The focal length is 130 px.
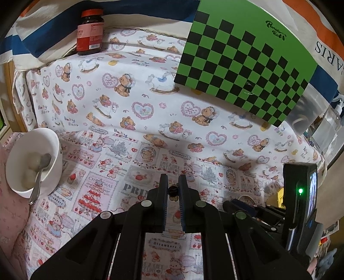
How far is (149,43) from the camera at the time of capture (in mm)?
210

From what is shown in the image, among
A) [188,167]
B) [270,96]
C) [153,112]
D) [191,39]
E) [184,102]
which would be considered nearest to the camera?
[191,39]

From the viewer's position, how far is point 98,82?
17.2 centimetres

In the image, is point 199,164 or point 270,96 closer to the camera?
point 270,96

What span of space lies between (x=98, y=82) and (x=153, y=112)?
0.351ft

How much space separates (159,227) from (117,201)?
12.2cm

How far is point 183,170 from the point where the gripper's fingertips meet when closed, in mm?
105

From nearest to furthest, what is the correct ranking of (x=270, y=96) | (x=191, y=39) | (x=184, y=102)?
(x=191, y=39) < (x=270, y=96) < (x=184, y=102)

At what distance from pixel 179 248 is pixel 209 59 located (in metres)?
0.234

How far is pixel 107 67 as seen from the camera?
0.157m

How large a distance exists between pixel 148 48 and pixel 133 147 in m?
0.207

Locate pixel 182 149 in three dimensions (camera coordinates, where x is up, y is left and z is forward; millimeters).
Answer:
(-11, -22, 251)

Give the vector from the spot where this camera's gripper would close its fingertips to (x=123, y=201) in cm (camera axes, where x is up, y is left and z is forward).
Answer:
(-4.5, 6.7, 3.4)

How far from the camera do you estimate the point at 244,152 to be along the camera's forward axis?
0.756 ft

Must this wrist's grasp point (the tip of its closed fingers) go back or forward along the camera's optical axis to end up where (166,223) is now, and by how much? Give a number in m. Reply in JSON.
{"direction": "forward", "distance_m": 0.029}

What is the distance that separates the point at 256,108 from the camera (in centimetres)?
14.5

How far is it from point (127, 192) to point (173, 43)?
11.26 inches

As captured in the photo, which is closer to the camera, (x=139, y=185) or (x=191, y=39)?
(x=191, y=39)

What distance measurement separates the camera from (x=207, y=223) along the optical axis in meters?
0.061

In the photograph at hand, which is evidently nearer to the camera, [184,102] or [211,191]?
[184,102]

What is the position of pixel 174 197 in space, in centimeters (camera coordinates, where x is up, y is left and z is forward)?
(-5.2, -0.3, 12.1)

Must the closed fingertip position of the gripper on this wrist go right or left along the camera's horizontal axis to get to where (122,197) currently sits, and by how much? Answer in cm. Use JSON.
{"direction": "left", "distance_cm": 6.8}

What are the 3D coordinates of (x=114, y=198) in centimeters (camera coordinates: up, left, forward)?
(-7.6, 8.0, 16.3)

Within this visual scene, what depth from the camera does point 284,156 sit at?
0.222 metres

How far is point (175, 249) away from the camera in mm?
135

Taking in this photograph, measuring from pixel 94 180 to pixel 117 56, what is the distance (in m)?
0.213

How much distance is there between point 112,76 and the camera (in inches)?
6.55
